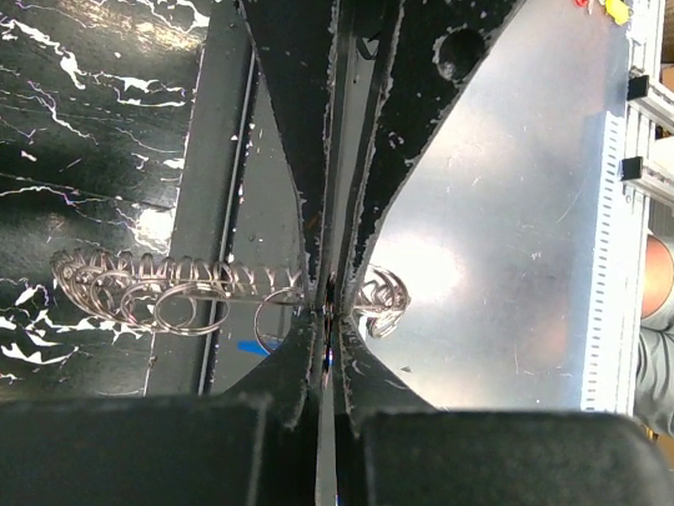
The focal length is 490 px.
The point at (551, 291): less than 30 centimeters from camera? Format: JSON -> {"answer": false}
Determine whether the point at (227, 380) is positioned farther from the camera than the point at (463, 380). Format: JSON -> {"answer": false}
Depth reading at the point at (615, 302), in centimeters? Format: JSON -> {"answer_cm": 62.8}
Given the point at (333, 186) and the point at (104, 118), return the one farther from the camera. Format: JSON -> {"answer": "point at (104, 118)"}
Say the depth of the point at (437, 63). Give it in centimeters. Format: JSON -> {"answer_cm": 8.3}
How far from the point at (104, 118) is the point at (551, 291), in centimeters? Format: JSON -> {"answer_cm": 48.3}
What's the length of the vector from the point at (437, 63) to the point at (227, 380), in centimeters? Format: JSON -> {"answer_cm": 31.1}
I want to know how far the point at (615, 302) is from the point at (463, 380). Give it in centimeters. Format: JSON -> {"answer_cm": 28.8}
